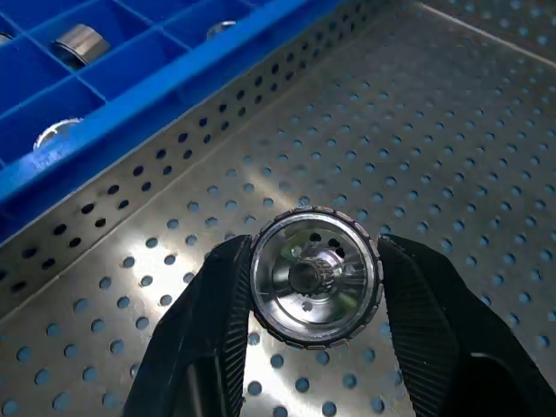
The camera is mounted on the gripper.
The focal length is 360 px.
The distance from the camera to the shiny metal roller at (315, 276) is 0.091 meters.
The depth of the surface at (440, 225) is 0.231 meters.
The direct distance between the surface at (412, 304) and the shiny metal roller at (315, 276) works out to 0.024 meters.
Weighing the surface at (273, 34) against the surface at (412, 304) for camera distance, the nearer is the surface at (412, 304).
